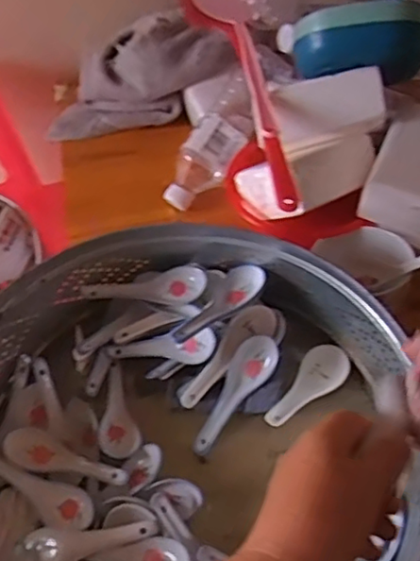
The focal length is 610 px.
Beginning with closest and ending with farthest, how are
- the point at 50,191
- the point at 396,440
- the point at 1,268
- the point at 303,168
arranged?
the point at 396,440 < the point at 303,168 < the point at 1,268 < the point at 50,191

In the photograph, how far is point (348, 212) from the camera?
647mm

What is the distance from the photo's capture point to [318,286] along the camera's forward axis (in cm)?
58.8

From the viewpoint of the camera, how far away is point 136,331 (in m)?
0.62

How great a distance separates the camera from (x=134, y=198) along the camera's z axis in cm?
77.1

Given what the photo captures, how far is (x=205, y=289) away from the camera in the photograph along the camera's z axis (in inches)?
23.98

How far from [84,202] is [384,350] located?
1.377 ft

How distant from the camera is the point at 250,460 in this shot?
0.57 metres

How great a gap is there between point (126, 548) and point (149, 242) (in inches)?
10.90

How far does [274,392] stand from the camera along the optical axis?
585mm

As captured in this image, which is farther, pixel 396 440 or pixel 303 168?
pixel 303 168

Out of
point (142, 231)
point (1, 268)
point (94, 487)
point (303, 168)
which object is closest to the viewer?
point (94, 487)

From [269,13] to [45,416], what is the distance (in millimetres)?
512

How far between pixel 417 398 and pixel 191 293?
0.943 feet

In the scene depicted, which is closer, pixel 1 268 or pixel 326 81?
pixel 326 81

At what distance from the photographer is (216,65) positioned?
2.535 ft

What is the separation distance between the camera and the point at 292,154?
2.205 feet

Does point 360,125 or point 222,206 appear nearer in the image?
point 360,125

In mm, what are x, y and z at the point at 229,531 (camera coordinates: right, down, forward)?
(18, 225, 549)

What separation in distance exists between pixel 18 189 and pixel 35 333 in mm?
392

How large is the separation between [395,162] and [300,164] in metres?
0.11

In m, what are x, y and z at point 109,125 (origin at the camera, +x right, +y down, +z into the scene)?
(-0.135, -0.208, 0.825)

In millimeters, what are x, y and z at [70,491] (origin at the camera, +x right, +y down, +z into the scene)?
(-124, 187, 543)
